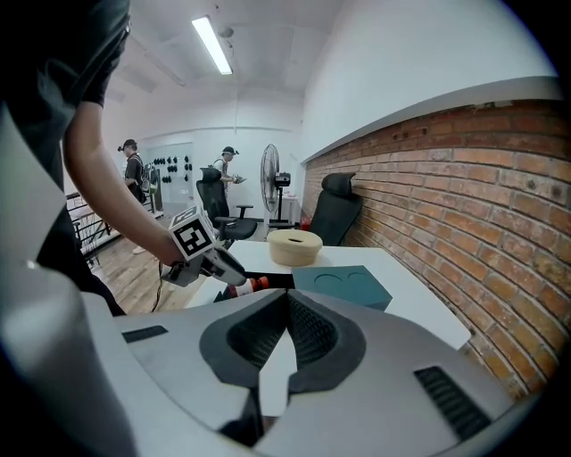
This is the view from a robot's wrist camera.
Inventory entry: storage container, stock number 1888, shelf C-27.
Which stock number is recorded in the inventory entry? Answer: 1888
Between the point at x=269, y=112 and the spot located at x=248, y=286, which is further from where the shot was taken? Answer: The farther one is the point at x=269, y=112.
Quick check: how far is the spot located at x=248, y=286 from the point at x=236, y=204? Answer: Around 10.1ft.
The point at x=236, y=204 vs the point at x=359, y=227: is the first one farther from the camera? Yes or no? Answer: Yes.
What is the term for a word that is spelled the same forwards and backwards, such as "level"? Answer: Such a word is called a palindrome.
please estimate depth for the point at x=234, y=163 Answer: It's roughly 9.3ft from the lens.
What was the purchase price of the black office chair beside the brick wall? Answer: The photo cannot show that.
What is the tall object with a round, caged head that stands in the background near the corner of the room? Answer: It is a pedestal fan.
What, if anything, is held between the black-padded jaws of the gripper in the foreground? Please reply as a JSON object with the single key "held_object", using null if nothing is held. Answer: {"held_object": null}
